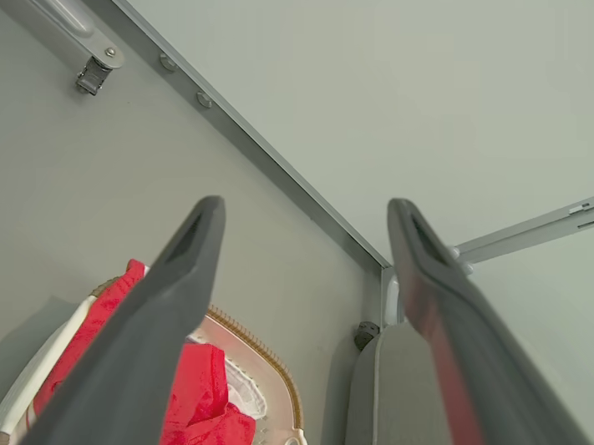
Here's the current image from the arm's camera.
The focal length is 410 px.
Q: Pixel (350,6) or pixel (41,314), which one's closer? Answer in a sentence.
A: Of pixel (41,314) and pixel (350,6), the shallower in depth is pixel (41,314).
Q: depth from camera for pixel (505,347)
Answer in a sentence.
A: The distance from the camera to pixel (505,347) comes out to 6.9 centimeters.
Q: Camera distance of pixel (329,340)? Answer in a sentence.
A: The depth at pixel (329,340) is 83.5 centimeters.
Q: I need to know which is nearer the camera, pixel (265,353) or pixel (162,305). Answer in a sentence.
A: Of pixel (265,353) and pixel (162,305), the camera is closer to pixel (162,305).
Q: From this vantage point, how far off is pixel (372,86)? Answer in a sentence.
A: The z-distance from the camera to pixel (372,86) is 65.5 centimeters.
